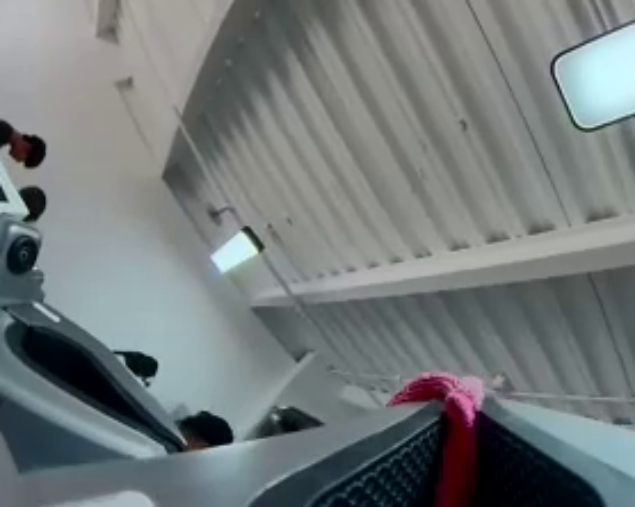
Q: what is distance of point (435, 167) to the camera
In m, please.
A: 1.43 m
Q: what is distance of point (521, 355) to the camera
In m, please.
A: 1.68 m
Q: what is distance of point (170, 192) to the camera
In m, please.
A: 3.83 m
Q: what is distance of point (177, 325) to the camera
In m, please.
A: 3.51 m
Q: what is distance of point (204, 396) to the camera
In m, please.
A: 3.41 m
Q: what is distance of point (320, 224) to the camera
In m, please.
A: 2.40 m
Q: Depth of point (229, 243) from the viewer? In m, please.
A: 2.50 m
Q: How much is the distance from point (435, 167) to point (170, 192)? In m, please.
A: 3.18 m
